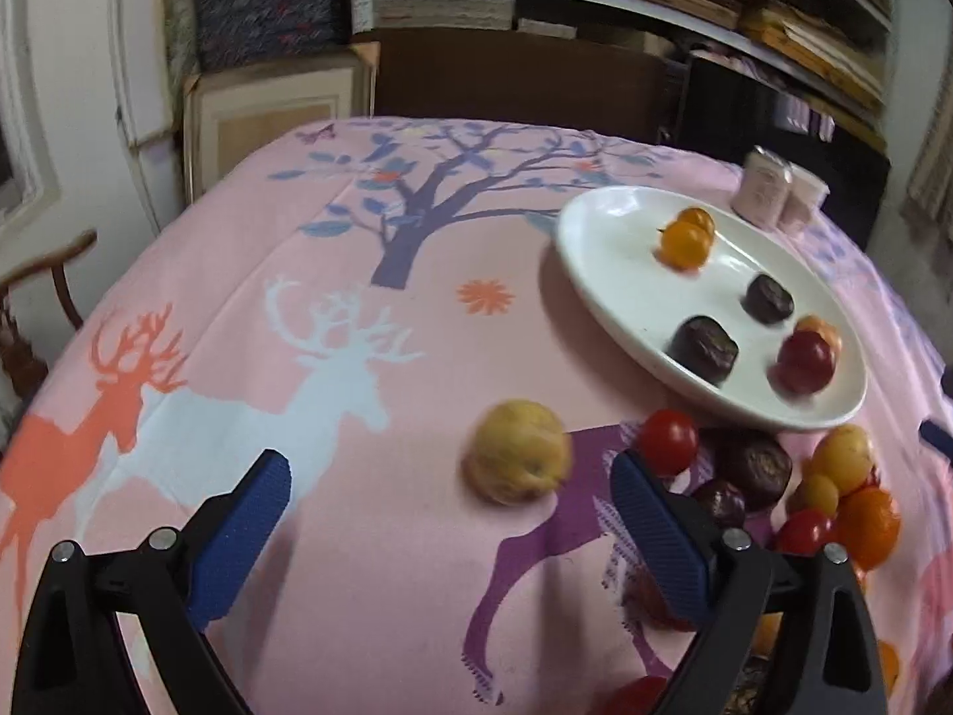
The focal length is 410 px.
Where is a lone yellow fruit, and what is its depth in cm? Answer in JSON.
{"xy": [517, 461], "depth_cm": 14.1}
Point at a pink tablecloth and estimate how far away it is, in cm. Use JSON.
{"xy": [337, 569], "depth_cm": 13.2}
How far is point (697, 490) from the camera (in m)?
0.141
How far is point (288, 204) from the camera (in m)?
0.330
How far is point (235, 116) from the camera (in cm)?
97.5
